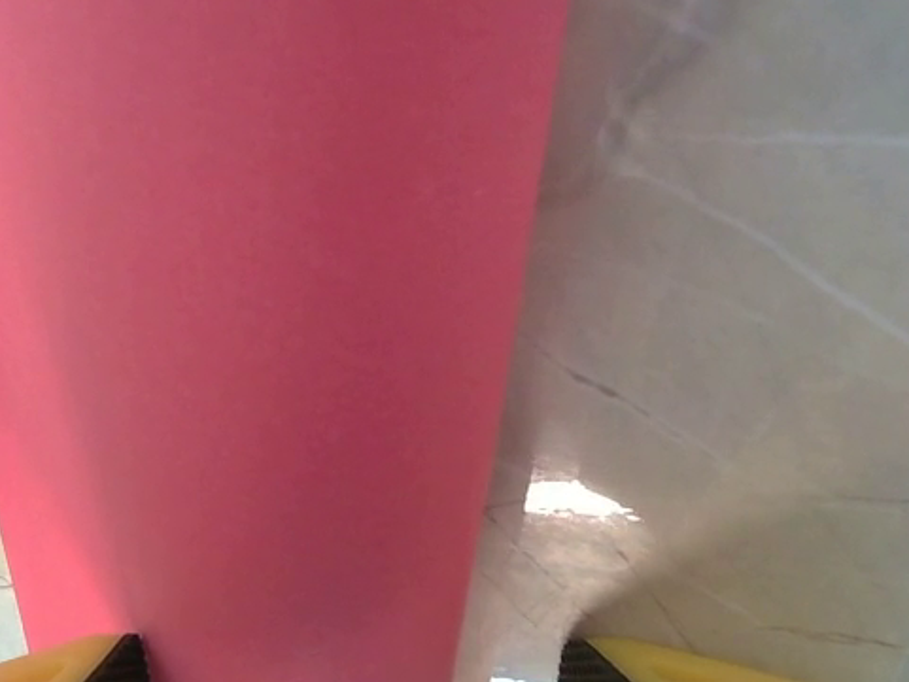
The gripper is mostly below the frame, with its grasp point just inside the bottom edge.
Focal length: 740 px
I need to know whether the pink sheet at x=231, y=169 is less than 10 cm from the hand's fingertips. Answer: Yes.
